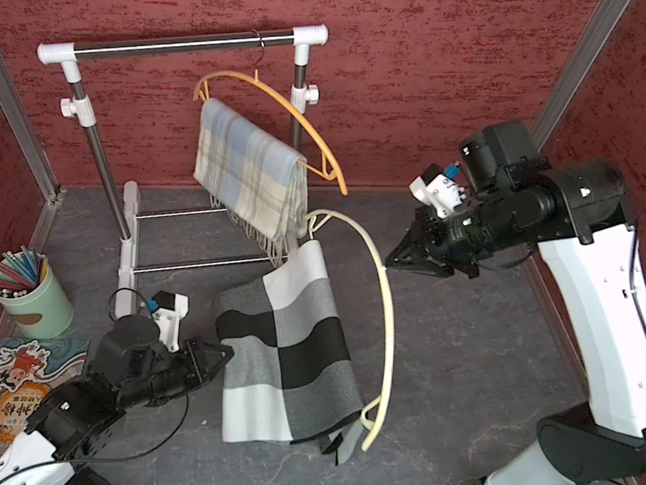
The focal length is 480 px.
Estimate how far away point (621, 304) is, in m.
0.413
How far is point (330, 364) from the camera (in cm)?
68.8
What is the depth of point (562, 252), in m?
0.434
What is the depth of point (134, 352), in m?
0.552
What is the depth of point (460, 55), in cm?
98.0
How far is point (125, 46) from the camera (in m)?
0.714
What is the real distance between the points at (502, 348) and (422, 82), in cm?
58.1
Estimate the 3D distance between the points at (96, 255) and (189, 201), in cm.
26.1
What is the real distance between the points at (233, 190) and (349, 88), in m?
0.346
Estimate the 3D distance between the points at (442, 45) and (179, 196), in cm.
69.3
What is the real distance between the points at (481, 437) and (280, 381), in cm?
40.0
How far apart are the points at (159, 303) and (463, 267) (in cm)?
41.2
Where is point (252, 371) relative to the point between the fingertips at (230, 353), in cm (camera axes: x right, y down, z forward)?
3.4, 2.5, -0.7
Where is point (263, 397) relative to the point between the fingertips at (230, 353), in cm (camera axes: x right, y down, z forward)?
4.9, 6.0, -2.4
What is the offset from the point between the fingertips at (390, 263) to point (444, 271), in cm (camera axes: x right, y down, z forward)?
4.8, 0.5, -6.9
